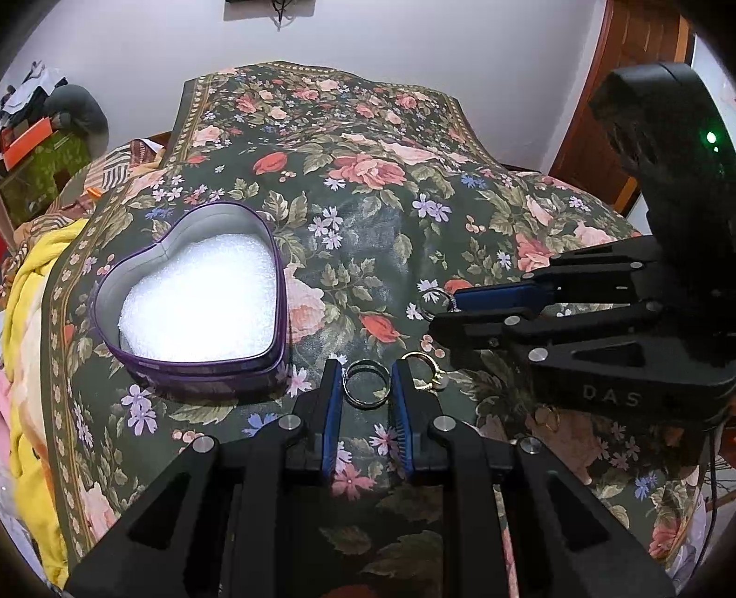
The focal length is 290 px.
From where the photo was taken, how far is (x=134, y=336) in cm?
9.5

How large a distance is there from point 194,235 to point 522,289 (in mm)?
175

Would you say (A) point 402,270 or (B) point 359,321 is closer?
(B) point 359,321

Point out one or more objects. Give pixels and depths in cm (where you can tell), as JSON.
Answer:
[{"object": "purple heart-shaped tin", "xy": [191, 299], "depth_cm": 11.0}, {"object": "gold ring", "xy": [422, 357]}, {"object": "floral bedspread", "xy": [367, 183], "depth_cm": 18.9}, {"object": "dark metal ring", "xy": [366, 390]}, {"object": "wooden door", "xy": [604, 113]}]

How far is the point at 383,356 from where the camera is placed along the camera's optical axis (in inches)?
5.30

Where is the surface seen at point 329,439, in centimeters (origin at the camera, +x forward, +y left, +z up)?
(7.5, 1.1, -4.0)

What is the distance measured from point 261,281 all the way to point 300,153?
0.453ft

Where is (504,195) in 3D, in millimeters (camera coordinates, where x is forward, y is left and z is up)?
(224, -122, 92)

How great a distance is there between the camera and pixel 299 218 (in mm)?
173

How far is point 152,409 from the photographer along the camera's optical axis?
3.68 inches

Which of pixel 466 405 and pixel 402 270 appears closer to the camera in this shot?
pixel 466 405

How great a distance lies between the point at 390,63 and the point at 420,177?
1411 mm

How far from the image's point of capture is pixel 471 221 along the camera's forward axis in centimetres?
19.8

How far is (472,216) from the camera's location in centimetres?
20.0

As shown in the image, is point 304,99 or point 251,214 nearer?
point 251,214

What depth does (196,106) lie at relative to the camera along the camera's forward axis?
391mm

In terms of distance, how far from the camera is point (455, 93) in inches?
50.98

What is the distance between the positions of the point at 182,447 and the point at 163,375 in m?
0.030
